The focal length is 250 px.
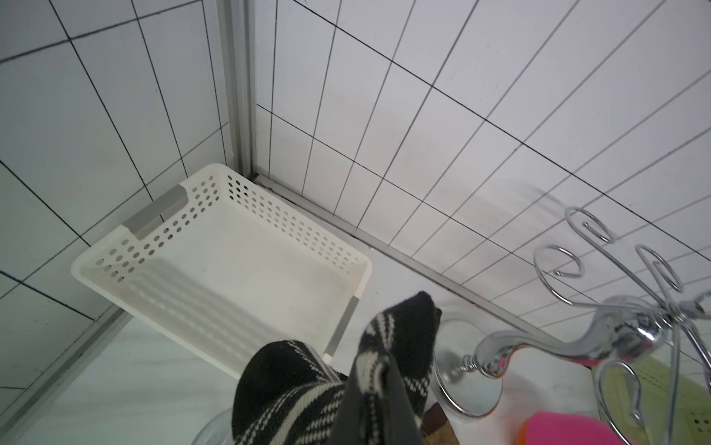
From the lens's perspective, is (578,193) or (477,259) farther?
(477,259)

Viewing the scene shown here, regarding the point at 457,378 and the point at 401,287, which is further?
the point at 401,287

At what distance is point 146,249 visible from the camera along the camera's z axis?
1.149ft

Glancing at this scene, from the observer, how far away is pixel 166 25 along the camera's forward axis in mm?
272

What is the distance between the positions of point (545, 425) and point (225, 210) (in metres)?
0.532

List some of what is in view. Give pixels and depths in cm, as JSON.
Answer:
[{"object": "white basket", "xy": [215, 180], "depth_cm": 41.2}]

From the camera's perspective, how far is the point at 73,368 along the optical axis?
0.949 feet

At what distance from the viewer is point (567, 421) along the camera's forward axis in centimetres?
27.1

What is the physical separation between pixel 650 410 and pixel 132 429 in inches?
37.21

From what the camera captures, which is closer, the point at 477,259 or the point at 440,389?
the point at 440,389

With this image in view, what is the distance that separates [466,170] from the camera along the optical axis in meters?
0.380

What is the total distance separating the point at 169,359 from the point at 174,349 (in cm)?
1.1

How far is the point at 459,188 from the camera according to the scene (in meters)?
0.406

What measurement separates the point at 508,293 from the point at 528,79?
0.411m

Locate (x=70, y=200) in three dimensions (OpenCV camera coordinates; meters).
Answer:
(-0.317, -0.022, 0.266)

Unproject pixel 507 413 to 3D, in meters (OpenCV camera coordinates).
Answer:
(0.243, 0.312, 0.437)

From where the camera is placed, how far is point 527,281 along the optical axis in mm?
497

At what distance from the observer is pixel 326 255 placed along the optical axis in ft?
1.424
